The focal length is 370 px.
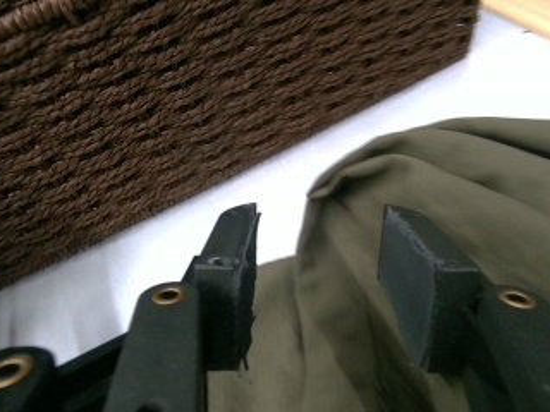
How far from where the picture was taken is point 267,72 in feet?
0.642

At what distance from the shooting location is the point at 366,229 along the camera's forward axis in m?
0.164

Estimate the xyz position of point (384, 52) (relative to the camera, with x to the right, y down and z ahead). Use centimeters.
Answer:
(6.4, -9.0, 21.7)

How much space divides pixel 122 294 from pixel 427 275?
0.581 ft

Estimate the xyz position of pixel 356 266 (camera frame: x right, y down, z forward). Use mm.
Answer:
(34, 25, 155)

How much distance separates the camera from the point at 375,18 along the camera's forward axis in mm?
200

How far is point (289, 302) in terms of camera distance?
15.8 cm

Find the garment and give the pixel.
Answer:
(521,198)

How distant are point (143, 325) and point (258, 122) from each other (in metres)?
0.167

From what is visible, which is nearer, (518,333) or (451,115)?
(518,333)

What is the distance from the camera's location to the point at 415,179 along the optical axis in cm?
16.9

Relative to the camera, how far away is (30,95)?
0.157m

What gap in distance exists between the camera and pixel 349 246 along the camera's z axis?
6.37 inches

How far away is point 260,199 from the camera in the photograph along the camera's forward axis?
0.727 ft

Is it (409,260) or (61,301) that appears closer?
(409,260)

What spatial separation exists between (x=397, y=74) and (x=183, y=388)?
0.761 feet

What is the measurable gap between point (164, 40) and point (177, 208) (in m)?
0.101

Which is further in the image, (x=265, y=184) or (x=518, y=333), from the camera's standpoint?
(x=265, y=184)
